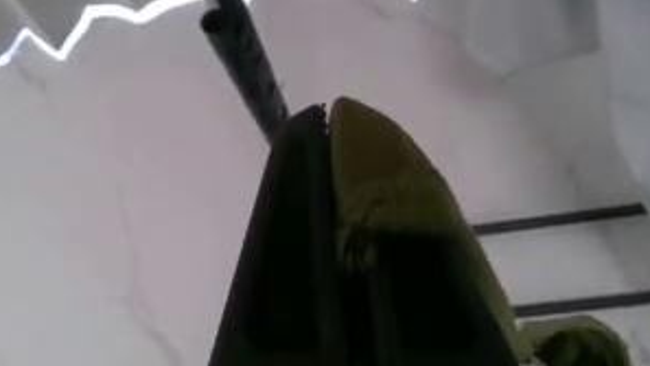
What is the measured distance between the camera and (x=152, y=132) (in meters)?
1.411

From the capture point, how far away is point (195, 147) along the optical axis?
1380 millimetres

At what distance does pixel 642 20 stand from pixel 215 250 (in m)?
0.860

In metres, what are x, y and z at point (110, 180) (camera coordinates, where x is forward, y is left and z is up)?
(1.384, 0.427, 0.004)

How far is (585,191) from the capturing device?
1215 mm

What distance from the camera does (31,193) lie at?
140.2cm

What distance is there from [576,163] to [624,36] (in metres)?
0.635

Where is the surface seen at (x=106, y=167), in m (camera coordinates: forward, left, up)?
(1.397, 0.441, 0.031)

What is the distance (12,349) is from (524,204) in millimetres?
952

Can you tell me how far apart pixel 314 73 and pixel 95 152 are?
47.4 cm

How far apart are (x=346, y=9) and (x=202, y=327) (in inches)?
27.69

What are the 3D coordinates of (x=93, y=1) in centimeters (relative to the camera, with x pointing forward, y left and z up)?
(151.7, 51.4, 40.3)

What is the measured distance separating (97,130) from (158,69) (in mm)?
182

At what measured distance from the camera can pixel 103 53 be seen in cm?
151.1

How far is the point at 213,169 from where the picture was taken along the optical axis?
1354mm

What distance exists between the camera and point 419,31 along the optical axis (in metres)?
1.408

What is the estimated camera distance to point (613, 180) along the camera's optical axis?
1214 mm

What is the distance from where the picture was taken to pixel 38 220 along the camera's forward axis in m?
1.375
